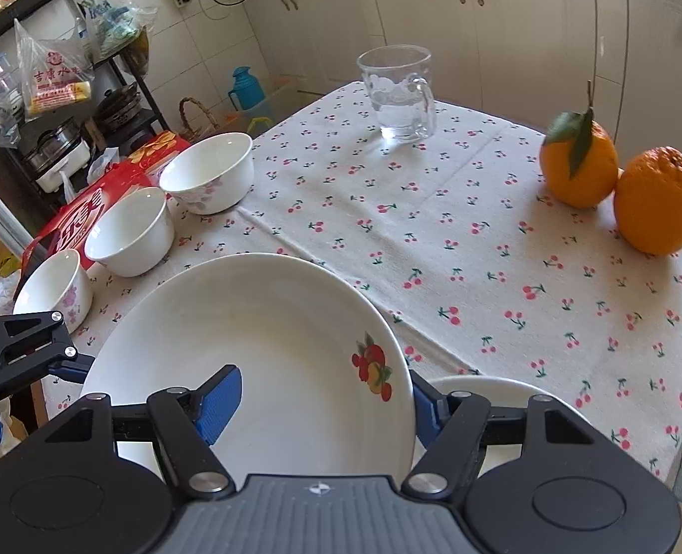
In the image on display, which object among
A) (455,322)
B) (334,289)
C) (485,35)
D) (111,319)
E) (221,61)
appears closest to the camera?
(334,289)

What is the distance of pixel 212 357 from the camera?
0.173 metres

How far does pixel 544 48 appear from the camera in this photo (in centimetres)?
76.9

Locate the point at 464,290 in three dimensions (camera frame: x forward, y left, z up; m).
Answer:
(0.264, -0.091, -0.009)

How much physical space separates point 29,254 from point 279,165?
22.79 inches

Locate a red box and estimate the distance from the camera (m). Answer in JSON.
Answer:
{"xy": [83, 216], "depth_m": 0.568}

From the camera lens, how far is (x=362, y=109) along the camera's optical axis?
0.474m

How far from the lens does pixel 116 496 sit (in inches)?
1.78

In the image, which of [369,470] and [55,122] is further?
[55,122]

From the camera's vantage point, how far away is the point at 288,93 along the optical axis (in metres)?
1.662

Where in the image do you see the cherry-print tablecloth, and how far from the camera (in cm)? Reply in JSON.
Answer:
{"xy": [482, 256], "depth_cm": 28.1}

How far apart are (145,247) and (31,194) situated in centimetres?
119.8

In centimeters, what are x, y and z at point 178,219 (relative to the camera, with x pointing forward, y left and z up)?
(40.6, 19.1, 6.9)

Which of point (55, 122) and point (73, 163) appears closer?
point (73, 163)

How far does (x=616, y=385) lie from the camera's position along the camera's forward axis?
0.189m

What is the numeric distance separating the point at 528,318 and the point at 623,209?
0.433 ft

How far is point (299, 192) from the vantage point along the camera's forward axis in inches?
15.06

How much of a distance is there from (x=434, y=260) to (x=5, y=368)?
1.010ft

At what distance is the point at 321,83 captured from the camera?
62.81 inches
